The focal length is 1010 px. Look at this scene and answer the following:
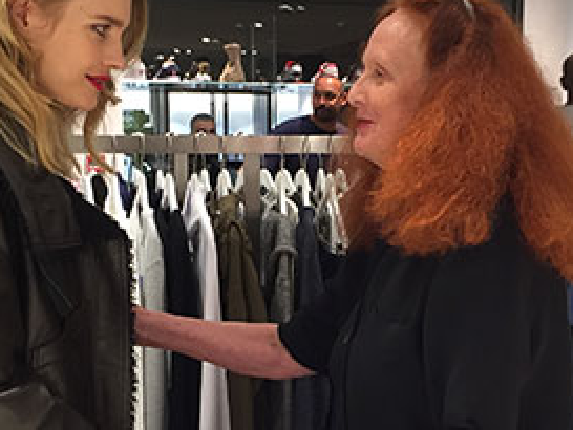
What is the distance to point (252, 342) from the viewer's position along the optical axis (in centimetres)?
180

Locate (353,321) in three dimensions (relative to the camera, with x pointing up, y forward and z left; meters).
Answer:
(-0.16, 1.52, -0.10)

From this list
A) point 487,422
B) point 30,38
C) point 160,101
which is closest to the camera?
point 487,422

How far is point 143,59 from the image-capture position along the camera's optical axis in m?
5.16

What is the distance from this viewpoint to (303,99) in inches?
214

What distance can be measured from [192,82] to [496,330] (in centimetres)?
409

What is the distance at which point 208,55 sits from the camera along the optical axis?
5355mm

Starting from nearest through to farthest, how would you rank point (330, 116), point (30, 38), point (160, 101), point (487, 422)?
point (487, 422)
point (30, 38)
point (330, 116)
point (160, 101)

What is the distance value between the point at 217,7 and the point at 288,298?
10.3 ft

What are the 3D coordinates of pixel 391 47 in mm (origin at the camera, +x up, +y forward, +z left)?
(231, 1431, -146)

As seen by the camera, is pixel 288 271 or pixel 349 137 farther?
pixel 288 271

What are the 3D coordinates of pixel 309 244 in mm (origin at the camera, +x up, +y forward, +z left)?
(-78, 2655, -61)

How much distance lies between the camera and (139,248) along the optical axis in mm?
2553

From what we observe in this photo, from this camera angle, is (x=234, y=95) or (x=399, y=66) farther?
(x=234, y=95)

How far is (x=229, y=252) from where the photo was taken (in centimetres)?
260

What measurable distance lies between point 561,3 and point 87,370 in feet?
16.3

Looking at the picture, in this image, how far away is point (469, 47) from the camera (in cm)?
138

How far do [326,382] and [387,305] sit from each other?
1311 millimetres

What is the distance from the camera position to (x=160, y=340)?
179 centimetres

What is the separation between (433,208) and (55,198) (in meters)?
0.48

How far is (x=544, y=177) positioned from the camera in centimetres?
132

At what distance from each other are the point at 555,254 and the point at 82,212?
63cm
